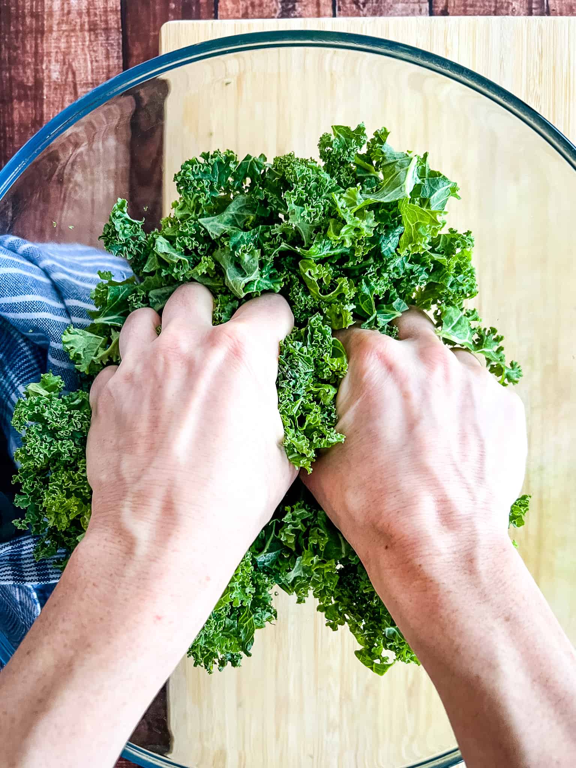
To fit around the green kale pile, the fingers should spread 25 cm.
